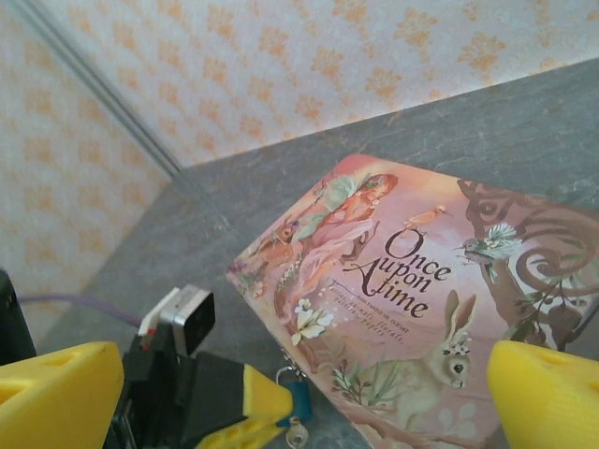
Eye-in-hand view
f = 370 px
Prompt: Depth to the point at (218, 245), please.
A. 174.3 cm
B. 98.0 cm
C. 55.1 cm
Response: C.

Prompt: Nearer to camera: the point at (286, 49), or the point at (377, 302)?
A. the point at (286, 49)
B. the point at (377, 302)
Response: B.

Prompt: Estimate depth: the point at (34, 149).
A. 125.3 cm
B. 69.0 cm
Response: B.

